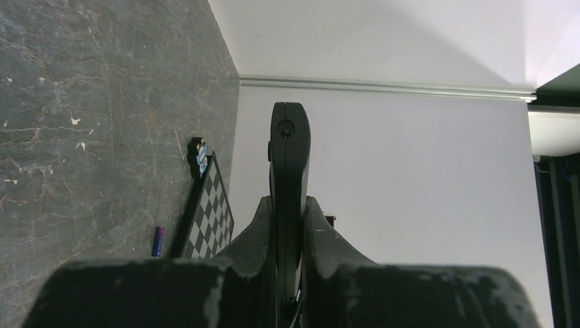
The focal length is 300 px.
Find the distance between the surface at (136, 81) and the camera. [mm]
367

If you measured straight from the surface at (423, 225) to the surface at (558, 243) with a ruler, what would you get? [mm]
1893

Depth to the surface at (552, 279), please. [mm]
2038

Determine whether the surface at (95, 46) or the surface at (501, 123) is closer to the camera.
surface at (95, 46)

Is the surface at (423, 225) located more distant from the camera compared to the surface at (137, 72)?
yes

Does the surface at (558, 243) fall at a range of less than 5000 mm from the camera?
yes

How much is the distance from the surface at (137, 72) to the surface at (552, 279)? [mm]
2756

